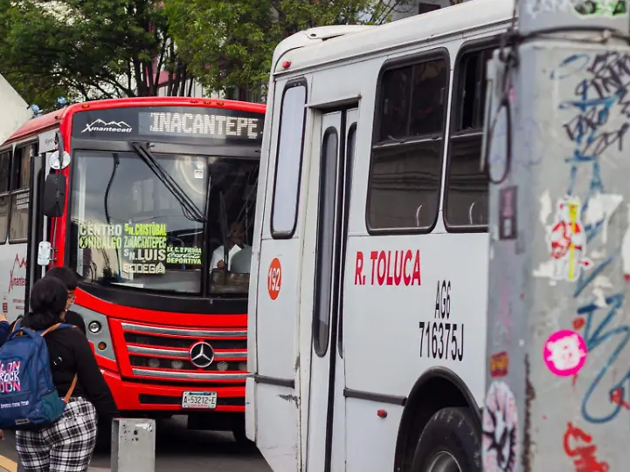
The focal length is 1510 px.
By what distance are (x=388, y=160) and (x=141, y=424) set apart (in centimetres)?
239

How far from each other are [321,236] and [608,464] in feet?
20.2

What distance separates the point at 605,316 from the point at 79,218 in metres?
11.1

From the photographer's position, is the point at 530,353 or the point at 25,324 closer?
the point at 530,353

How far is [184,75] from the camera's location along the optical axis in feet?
131

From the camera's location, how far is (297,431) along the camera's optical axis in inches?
372

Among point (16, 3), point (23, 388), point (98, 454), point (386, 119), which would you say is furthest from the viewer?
point (16, 3)

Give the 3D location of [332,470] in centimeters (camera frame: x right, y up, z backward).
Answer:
(10, -140, -904)

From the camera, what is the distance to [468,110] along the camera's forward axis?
8.03 m

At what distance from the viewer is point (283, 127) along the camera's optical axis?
1021 cm

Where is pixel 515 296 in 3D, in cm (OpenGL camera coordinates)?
(44, -13, -337)

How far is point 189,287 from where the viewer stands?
46.5 ft

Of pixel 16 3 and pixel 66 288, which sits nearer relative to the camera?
pixel 66 288

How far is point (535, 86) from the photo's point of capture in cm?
338

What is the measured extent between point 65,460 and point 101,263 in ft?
22.3

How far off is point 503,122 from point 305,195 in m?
6.27

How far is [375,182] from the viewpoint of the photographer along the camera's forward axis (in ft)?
29.1

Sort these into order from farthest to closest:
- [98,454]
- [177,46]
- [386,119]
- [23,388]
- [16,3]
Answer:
[16,3], [177,46], [98,454], [386,119], [23,388]

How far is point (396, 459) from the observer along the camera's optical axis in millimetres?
8181

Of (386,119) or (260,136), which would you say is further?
(260,136)

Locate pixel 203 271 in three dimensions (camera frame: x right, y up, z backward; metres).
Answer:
(-1.05, -0.34, -14.20)

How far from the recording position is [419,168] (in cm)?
842

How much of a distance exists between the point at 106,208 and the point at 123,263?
55 cm
